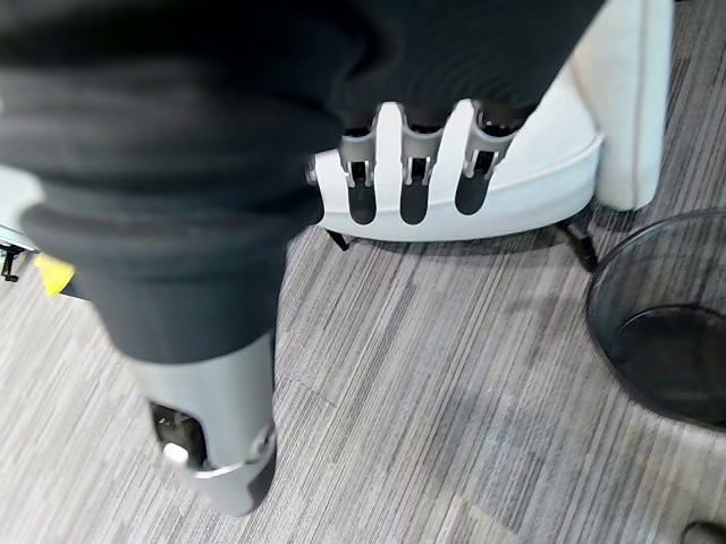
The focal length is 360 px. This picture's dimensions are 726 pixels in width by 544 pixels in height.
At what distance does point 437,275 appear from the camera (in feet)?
2.614

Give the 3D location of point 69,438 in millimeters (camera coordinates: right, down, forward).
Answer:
(-1124, 602, 1447)

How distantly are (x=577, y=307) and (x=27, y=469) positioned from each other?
2166mm

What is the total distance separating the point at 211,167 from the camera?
4.3 centimetres

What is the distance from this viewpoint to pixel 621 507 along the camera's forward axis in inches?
19.91

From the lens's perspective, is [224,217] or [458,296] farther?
[458,296]

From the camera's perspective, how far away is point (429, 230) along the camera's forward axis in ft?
1.958

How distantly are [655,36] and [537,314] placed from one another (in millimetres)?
457

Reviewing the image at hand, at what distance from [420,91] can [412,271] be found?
0.790 m

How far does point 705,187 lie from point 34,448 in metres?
2.404

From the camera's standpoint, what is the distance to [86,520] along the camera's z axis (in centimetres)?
118.7

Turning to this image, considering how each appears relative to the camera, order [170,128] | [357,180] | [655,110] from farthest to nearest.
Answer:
[655,110], [357,180], [170,128]

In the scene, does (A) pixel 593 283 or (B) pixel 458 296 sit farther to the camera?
(B) pixel 458 296

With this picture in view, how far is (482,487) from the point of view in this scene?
60.3 cm

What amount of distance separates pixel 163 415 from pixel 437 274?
0.778m

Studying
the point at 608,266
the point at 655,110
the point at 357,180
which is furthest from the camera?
the point at 608,266

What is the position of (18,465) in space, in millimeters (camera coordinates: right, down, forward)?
(-1511, 808, 1625)

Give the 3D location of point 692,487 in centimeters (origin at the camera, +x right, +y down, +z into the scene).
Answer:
(46.4, 26.7, 47.4)

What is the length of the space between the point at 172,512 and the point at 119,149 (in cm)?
121.1

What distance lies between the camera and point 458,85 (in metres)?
0.060

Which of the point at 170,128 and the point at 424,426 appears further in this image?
the point at 424,426

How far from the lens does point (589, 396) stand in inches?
22.58

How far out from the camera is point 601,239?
647 mm
